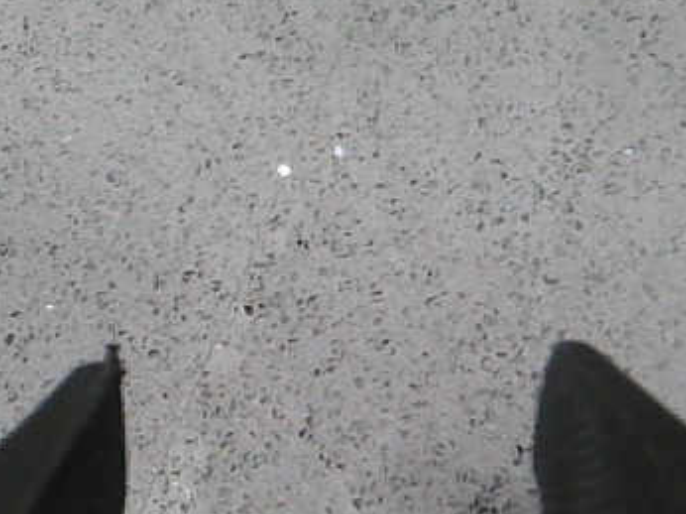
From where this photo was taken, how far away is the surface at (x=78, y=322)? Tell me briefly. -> 28.8 centimetres from the camera.
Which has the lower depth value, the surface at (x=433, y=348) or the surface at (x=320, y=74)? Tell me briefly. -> The closer one is the surface at (x=433, y=348).
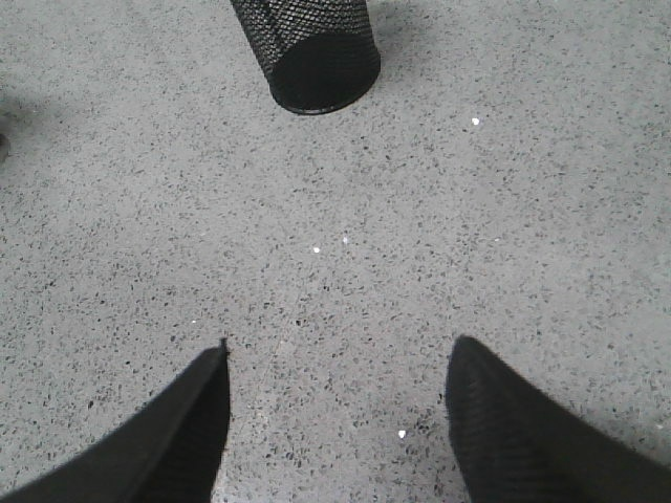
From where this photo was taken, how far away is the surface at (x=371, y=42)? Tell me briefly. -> 35.3 centimetres from the camera.
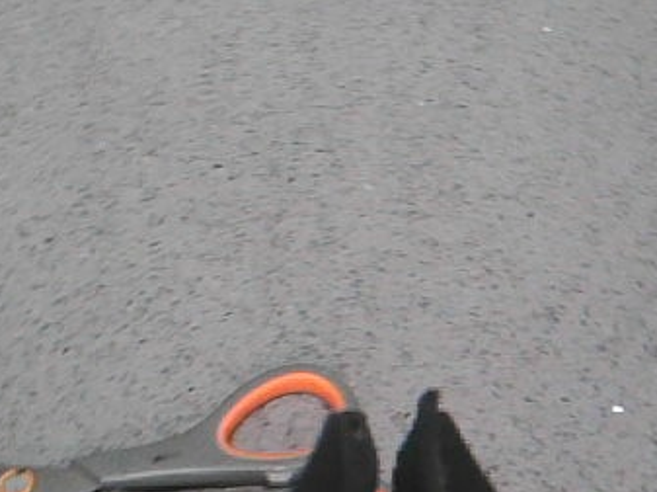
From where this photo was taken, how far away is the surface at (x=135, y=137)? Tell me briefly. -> 41.2 centimetres from the camera.
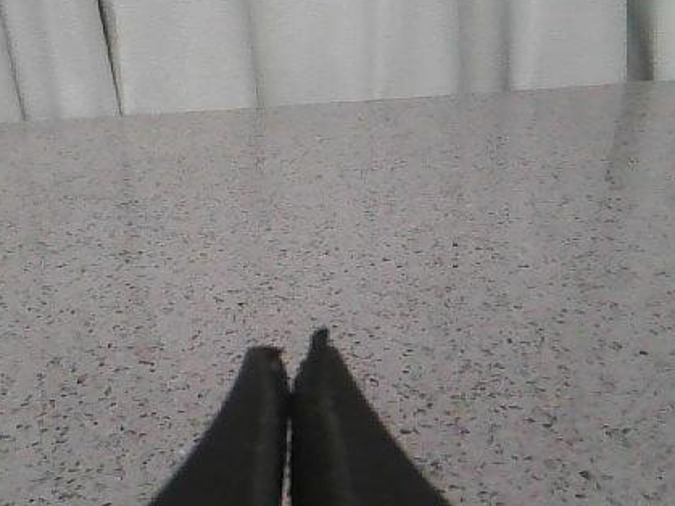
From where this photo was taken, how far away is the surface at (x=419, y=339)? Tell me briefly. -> 31.0 centimetres from the camera.
